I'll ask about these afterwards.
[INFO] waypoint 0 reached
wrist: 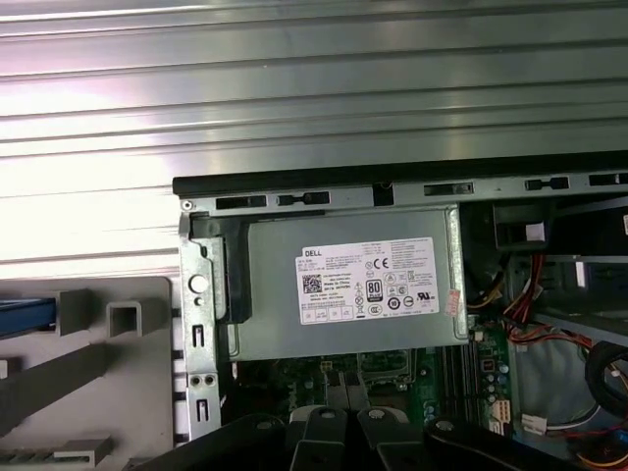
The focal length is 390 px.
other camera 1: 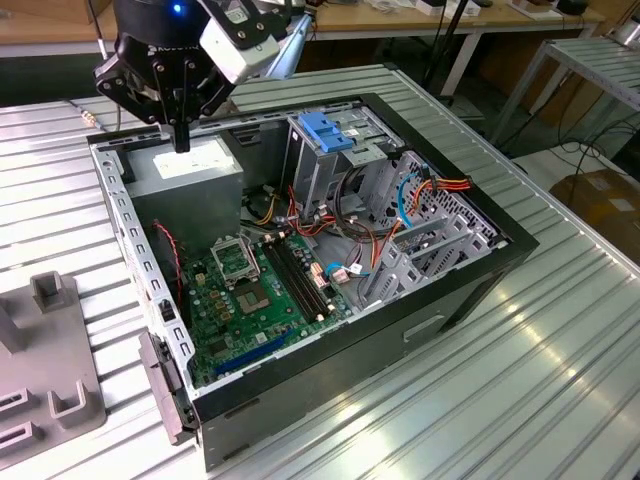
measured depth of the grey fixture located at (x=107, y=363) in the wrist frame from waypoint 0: 0.36 m
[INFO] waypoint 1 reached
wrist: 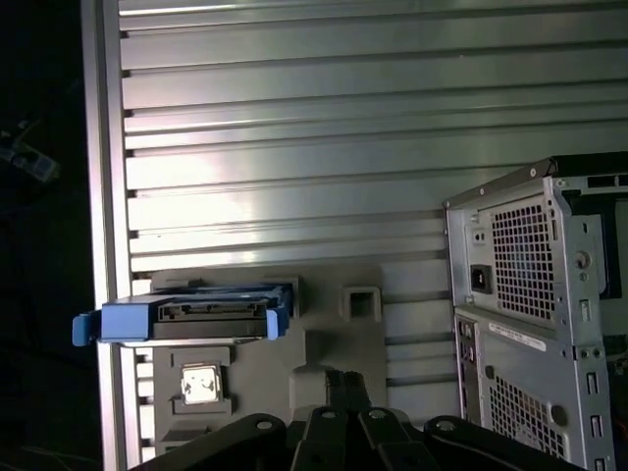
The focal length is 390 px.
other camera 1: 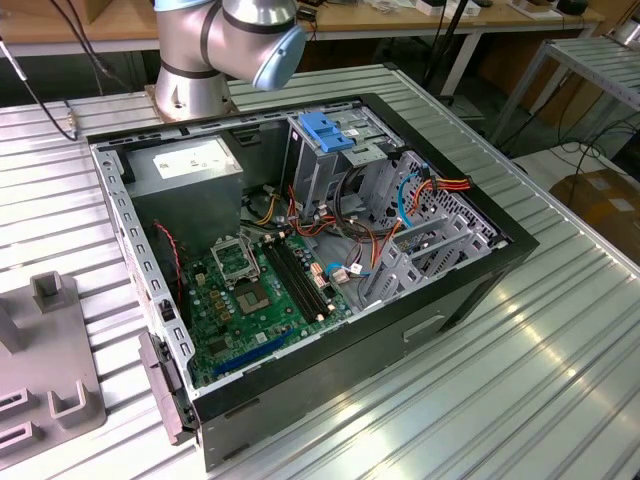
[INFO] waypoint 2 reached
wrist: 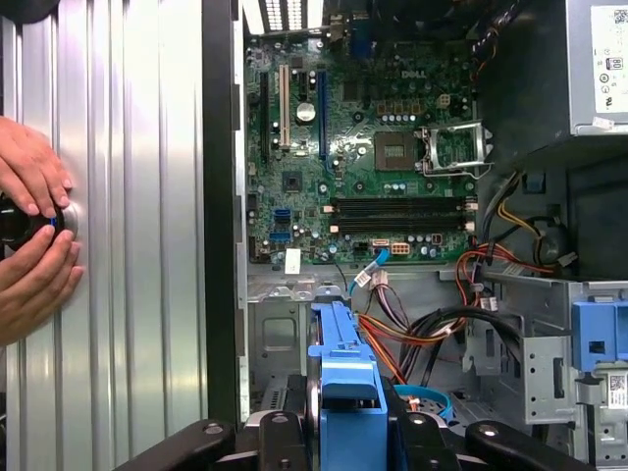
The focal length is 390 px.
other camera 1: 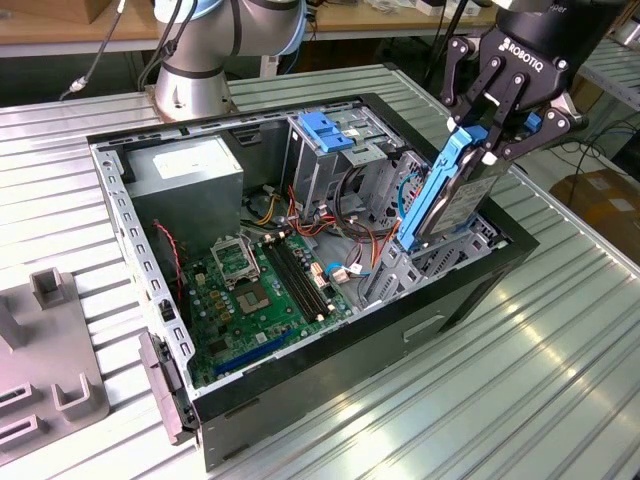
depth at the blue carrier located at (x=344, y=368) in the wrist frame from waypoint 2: 0.12 m
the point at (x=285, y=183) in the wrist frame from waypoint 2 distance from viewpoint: 0.41 m
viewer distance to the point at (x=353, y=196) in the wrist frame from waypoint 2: 0.41 m
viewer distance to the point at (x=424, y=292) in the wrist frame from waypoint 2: 0.43 m
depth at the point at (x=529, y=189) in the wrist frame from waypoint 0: 0.21 m
